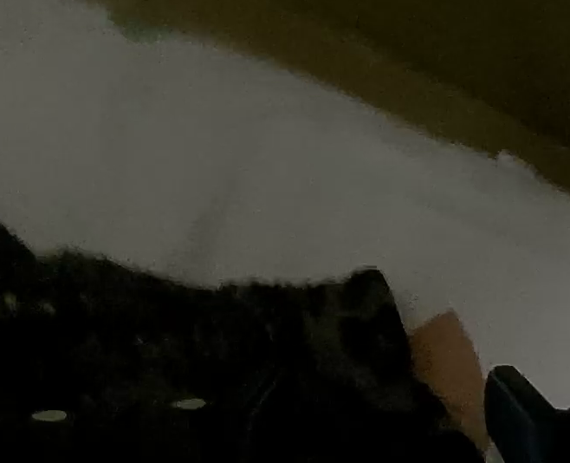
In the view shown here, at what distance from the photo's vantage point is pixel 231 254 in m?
0.200

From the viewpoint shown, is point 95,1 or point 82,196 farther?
point 95,1

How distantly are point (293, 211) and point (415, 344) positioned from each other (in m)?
0.057

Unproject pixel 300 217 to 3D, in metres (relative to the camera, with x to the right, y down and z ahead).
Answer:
(0.005, -0.004, 0.202)

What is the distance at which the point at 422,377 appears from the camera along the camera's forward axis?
0.553ft

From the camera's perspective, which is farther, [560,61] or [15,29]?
[15,29]

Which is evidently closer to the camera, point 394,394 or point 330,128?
point 394,394

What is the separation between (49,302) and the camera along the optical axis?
20.1 centimetres

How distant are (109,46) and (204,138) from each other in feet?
0.242

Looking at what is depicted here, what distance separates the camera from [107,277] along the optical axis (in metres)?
0.203

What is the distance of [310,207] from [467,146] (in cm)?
5.5

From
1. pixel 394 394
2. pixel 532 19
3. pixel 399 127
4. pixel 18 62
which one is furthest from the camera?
pixel 18 62

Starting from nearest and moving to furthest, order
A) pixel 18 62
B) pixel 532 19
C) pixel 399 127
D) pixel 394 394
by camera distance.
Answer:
pixel 394 394
pixel 532 19
pixel 399 127
pixel 18 62

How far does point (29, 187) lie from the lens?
0.751ft

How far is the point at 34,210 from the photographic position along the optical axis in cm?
22.4

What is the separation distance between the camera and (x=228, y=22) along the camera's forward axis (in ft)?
0.875

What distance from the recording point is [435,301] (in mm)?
179

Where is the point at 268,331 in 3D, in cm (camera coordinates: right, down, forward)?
(-0.4, 2.6, 16.6)

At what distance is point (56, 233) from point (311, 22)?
132 mm

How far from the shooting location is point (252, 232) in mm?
202

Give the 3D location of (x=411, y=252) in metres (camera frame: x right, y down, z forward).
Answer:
(0.037, 0.006, 0.188)

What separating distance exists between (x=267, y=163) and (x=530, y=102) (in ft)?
0.298

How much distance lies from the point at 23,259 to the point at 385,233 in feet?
0.405
